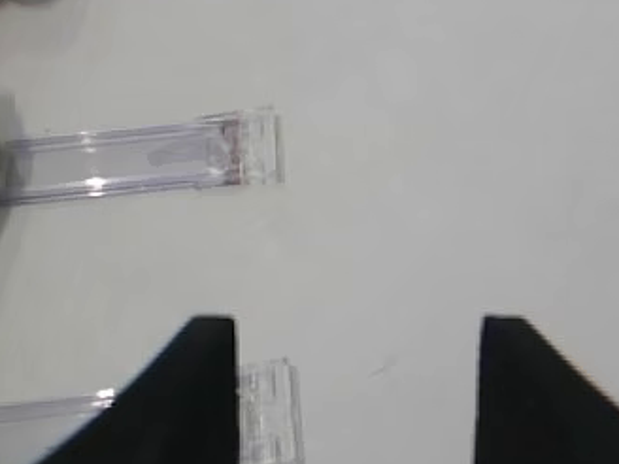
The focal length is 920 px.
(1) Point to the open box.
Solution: can't see any open box
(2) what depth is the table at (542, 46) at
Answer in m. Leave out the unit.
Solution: 0.427
